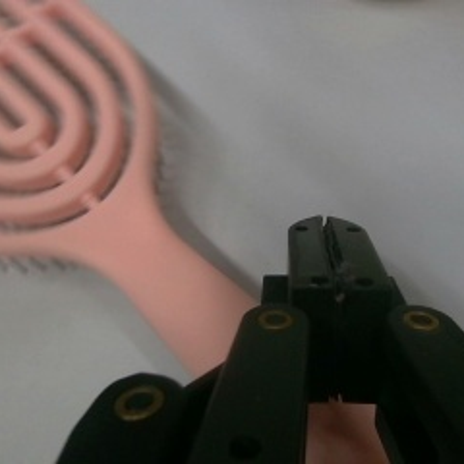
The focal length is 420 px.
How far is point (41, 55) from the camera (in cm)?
10.3
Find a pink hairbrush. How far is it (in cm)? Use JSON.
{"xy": [16, 151], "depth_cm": 11.2}
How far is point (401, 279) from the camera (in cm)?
12.9
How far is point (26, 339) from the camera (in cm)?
12.1
